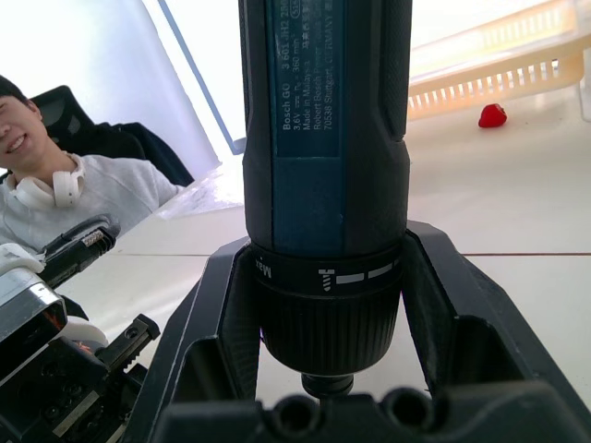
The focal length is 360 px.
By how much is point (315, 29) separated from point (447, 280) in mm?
50

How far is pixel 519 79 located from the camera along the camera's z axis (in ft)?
1.19

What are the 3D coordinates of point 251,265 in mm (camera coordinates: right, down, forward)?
(-10, 11, 85)

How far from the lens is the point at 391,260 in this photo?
0.255ft

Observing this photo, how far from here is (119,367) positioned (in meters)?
0.16

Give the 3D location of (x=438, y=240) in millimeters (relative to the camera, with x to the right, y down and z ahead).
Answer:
(31, 4, 76)

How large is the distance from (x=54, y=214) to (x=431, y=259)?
3.132ft

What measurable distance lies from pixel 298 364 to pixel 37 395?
0.12 m

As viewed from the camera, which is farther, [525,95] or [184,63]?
[184,63]

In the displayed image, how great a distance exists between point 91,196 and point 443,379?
0.97 meters

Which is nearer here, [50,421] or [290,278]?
[290,278]

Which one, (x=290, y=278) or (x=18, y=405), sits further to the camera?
(x=18, y=405)

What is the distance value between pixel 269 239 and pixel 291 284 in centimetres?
1.1

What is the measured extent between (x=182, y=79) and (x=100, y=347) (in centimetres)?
91.6

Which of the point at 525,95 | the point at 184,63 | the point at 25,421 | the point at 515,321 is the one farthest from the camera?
the point at 184,63

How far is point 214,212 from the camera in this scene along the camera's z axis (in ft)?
1.81

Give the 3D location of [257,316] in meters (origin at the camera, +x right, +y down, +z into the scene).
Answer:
(-0.009, 0.023, 0.087)

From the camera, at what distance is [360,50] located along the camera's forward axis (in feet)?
0.21

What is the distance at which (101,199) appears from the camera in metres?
0.88

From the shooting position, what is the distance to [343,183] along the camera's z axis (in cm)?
6.9

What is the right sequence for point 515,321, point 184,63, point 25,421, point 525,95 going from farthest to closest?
1. point 184,63
2. point 525,95
3. point 25,421
4. point 515,321

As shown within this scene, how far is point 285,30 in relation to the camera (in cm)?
6.3

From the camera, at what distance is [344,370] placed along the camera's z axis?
8.5 cm
